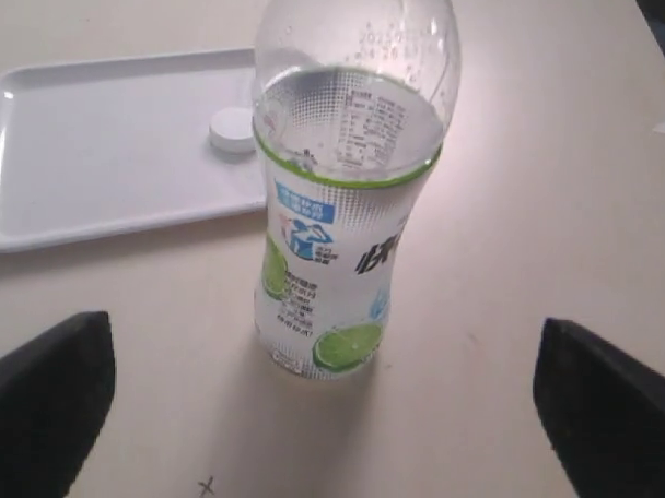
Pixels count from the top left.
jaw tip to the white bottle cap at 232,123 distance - 312 millimetres.
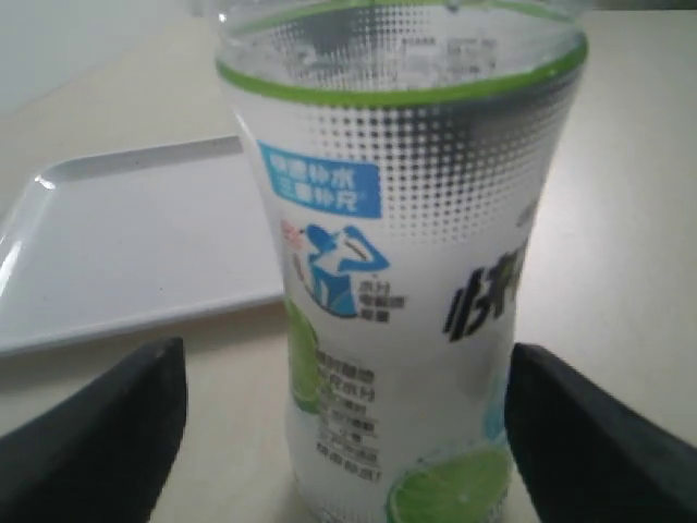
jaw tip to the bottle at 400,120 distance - 66 millimetres.
